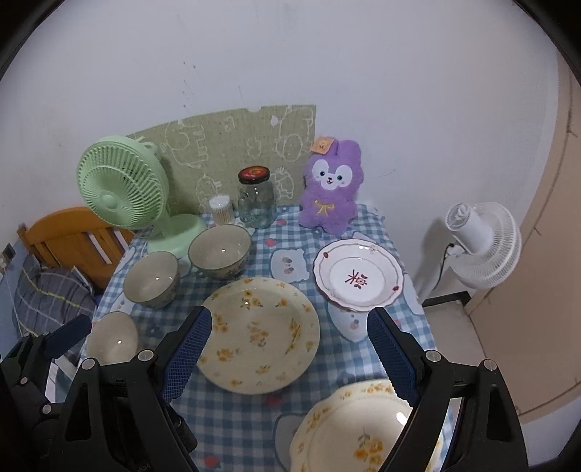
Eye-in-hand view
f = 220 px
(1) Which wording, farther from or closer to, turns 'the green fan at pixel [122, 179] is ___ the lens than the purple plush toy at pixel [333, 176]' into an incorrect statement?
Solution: farther from
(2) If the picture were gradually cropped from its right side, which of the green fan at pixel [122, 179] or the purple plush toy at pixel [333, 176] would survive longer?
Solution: the green fan
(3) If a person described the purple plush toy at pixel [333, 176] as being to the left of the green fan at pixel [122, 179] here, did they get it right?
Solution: no
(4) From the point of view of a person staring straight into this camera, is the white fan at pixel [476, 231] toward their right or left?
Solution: left
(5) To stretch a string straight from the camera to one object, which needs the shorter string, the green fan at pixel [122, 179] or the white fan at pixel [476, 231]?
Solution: the green fan
